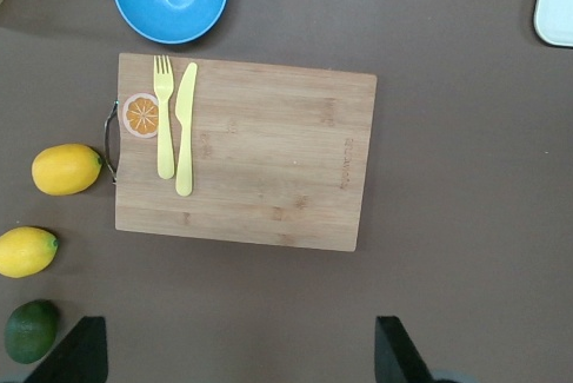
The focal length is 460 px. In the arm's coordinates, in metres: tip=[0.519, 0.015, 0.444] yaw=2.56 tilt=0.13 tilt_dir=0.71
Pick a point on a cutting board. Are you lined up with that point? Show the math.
Cutting board: pixel (279, 131)
Where the gripper would land: (275, 129)
Error right in the image ≈ 0.005 m
Error up in the image ≈ -0.003 m
Image right, in the arm's axes = (cos(yaw), sin(yaw)) = (cos(2.56), sin(2.56)) = (-0.836, 0.549)
Image up, in the arm's axes = (-sin(yaw), cos(yaw)) = (-0.549, -0.836)
Move = error right * image right + error up * image up = 0.005 * (-0.836, 0.549) + (-0.003) * (-0.549, -0.836) = (-0.003, 0.005) m
New position = tip + move = (0.519, 0.015) + (-0.003, 0.005) = (0.516, 0.020) m
Length of the move = sqrt((-0.003)^2 + 0.005^2) = 0.006 m
Lined up (within 0.02 m)? 0.006 < 0.02, so yes
